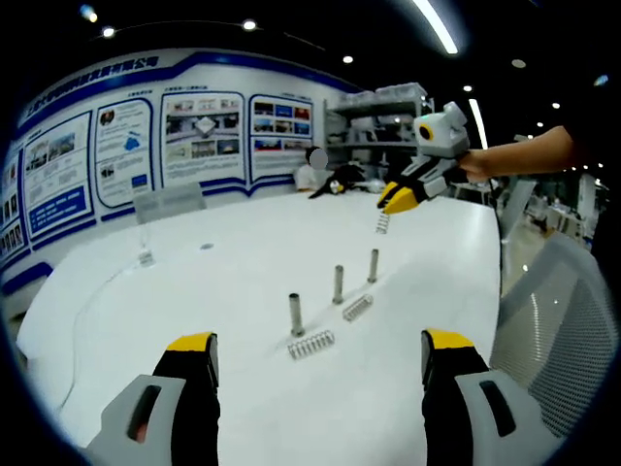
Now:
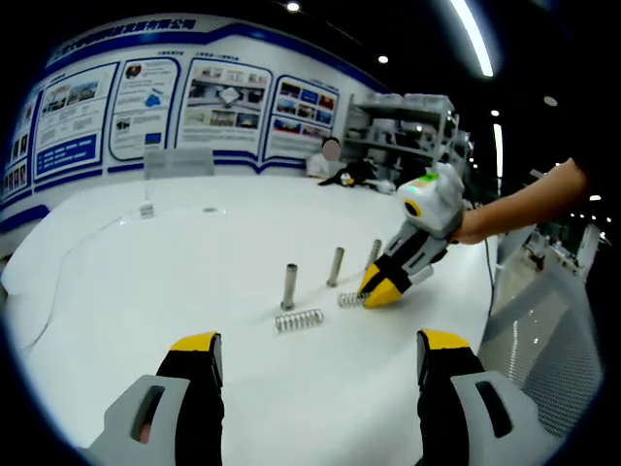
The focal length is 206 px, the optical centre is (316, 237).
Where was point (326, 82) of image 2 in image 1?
[297, 93]
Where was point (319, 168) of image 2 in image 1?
[308, 180]
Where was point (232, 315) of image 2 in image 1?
[246, 350]
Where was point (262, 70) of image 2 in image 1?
[232, 94]
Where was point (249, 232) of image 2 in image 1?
[249, 263]
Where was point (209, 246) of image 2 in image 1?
[212, 284]
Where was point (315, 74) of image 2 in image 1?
[285, 87]
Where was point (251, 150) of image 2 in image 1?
[238, 175]
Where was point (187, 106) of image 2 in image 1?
[166, 143]
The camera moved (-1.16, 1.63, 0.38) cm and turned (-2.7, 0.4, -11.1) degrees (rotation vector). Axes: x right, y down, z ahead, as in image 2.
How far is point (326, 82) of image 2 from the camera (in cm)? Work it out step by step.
In image 1: (297, 93)
Lens distortion: too large to triangulate
Estimated depth ≈ 216.8 cm
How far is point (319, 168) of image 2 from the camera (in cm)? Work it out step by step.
In image 1: (308, 180)
Lens distortion: small
Without the rotation = (308, 180) rotated by (2.7, -0.4, 11.1) degrees = (319, 169)
Parallax in y = 169 - 168 = 1 px, too small to triangulate
Estimated depth ≈ 246.9 cm
